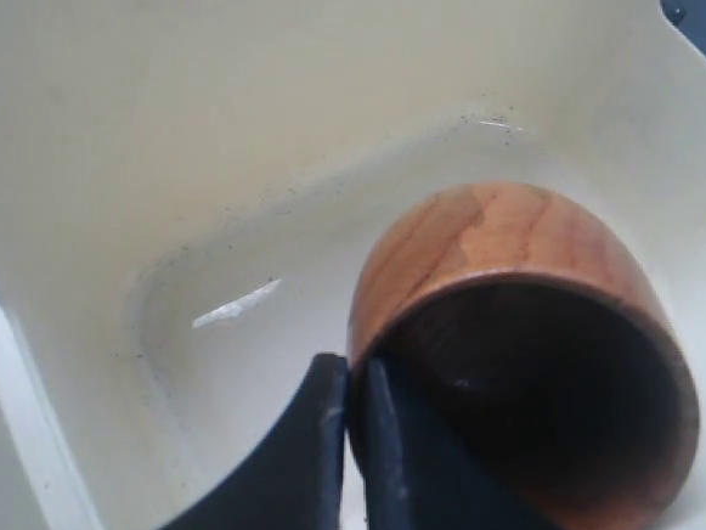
the surface at (559, 435) distance from viewpoint = 146 mm
closer one (the surface at (577, 478), the surface at (322, 472)) = the surface at (322, 472)
estimated depth of the surface at (478, 1) = 230 mm
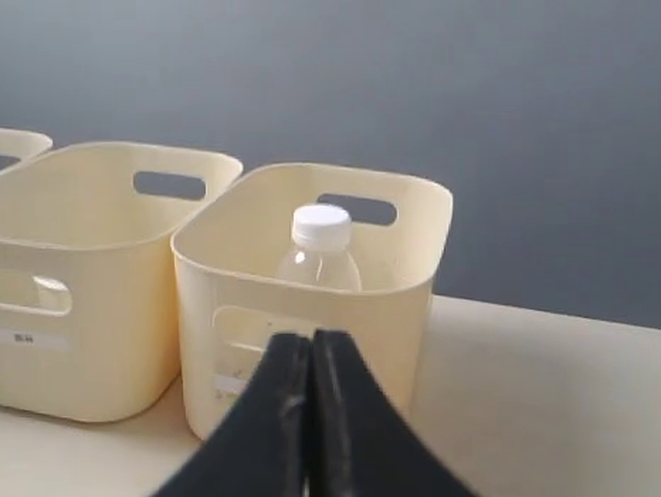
the surface at (521, 131) distance from viewpoint = 944 mm
estimated depth of the surface at (91, 432) = 500 mm
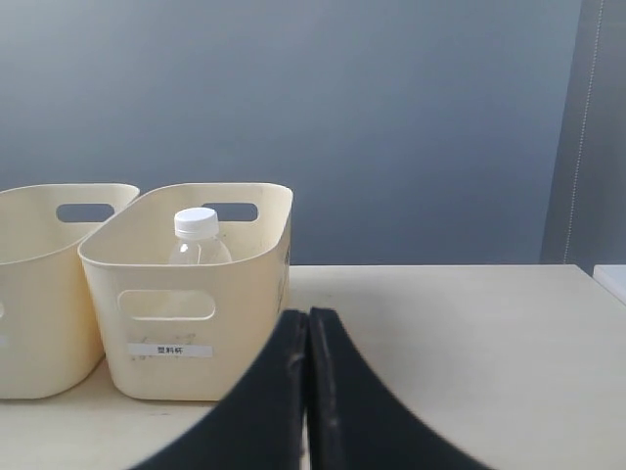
the surface at (305, 138) distance from viewpoint = 960 mm
estimated depth of the surface at (573, 187) = 949 mm
